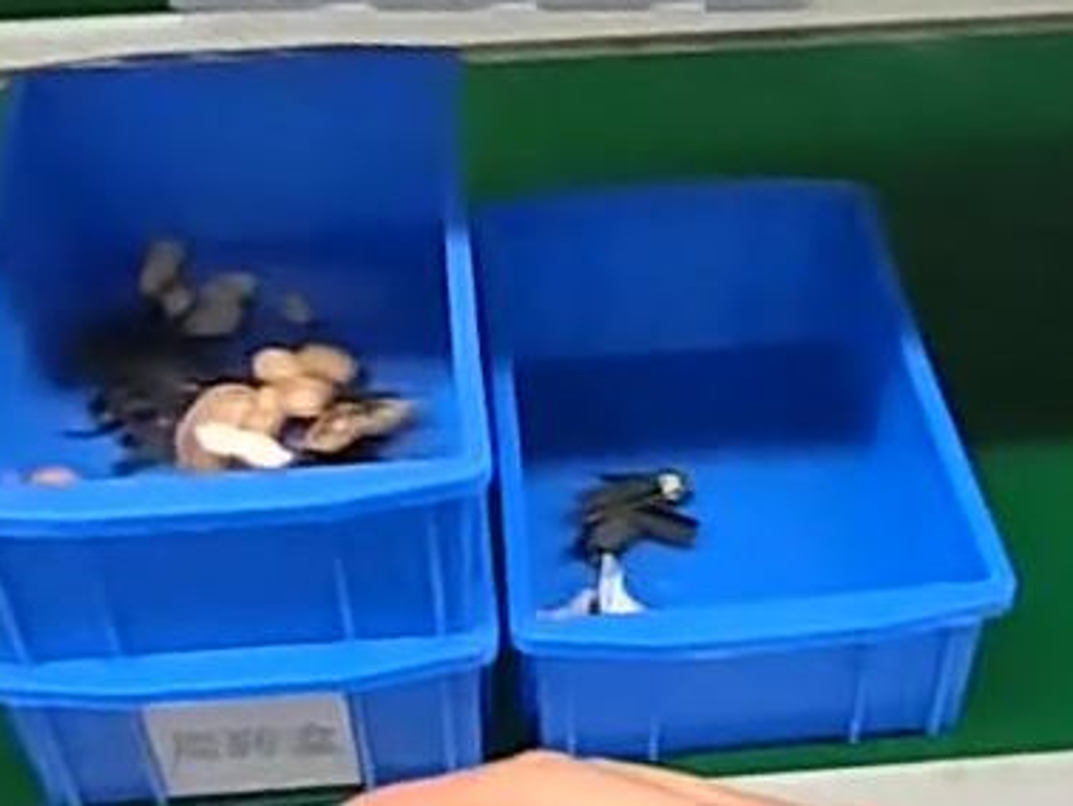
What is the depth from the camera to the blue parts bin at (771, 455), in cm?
55.3
